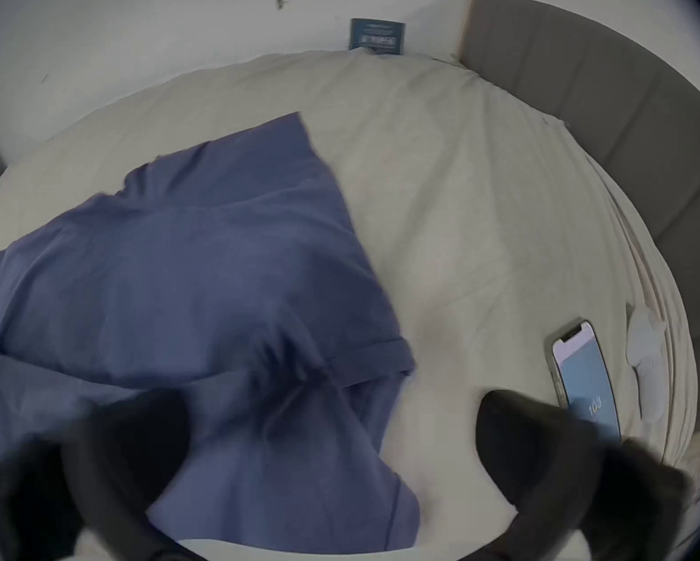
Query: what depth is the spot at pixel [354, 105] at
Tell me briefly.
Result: The estimated depth of the spot at pixel [354, 105] from the camera is 29.6 centimeters.
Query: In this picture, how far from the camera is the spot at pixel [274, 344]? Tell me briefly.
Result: The spot at pixel [274, 344] sits 18.1 centimeters from the camera.
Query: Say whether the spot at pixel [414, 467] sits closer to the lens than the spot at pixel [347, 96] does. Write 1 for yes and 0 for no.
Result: 1
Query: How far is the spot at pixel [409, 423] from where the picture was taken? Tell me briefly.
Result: The spot at pixel [409, 423] lies at roughly 13.2 centimeters from the camera.
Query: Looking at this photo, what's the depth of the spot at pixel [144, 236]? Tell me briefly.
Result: Looking through the camera, the spot at pixel [144, 236] is about 20.6 centimeters away.
